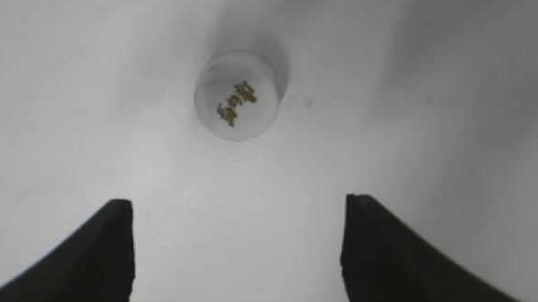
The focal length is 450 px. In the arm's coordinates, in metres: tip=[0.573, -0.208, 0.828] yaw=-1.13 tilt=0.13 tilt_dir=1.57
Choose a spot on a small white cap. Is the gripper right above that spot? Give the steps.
Small white cap: at (236, 94)
Spot straight below the gripper: (251, 161)
Error right in the picture ~ -0.004 m
Error up in the picture ~ 0.029 m
Picture right, in the arm's axes = (cos(yaw), sin(yaw)) = (cos(-1.13), sin(-1.13)) = (0.427, -0.904)
Picture up, in the arm's axes = (-sin(yaw), cos(yaw)) = (0.904, 0.427)
Move = error right * picture right + error up * picture up = -0.004 * (0.427, -0.904) + 0.029 * (0.904, 0.427) = (0.025, 0.016) m
Target = tip + move = (0.573, -0.208) + (0.025, 0.016) = (0.598, -0.192) m
Length of the move = sqrt(0.025**2 + 0.016**2) = 0.030 m
Lined up (within 0.02 m)? 0.030 >= 0.02, so no
